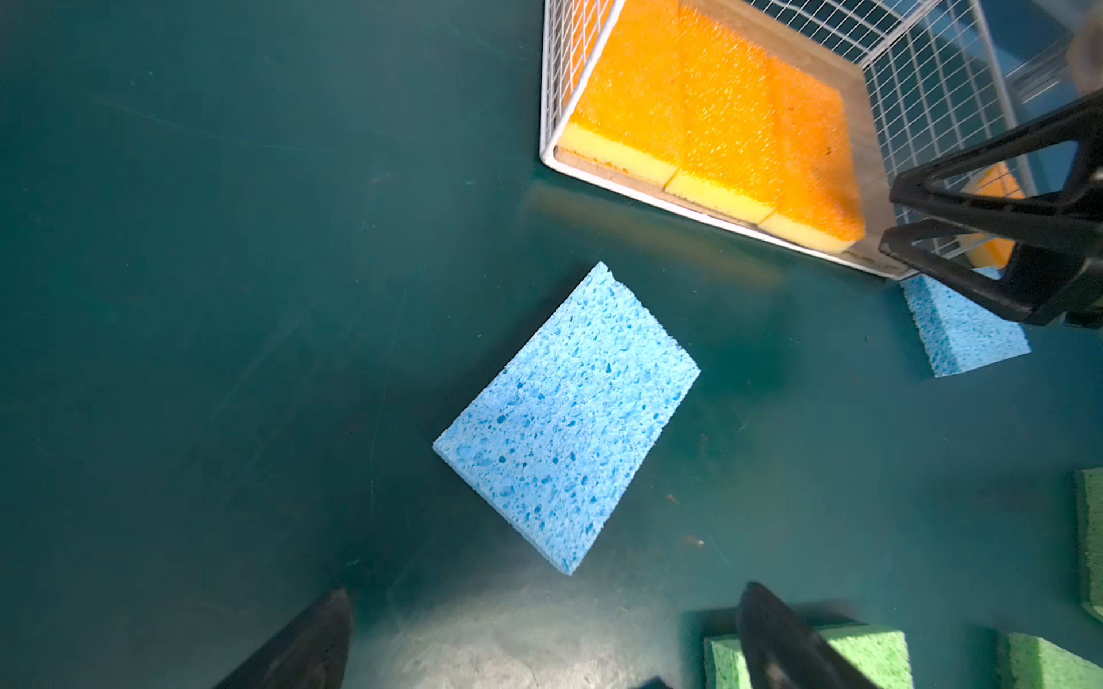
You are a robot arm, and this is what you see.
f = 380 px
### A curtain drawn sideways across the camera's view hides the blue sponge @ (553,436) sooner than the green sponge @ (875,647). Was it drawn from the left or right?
left

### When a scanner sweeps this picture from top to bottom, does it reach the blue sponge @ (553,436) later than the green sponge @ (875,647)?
no

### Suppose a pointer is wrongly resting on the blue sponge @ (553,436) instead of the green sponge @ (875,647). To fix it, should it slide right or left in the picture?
right

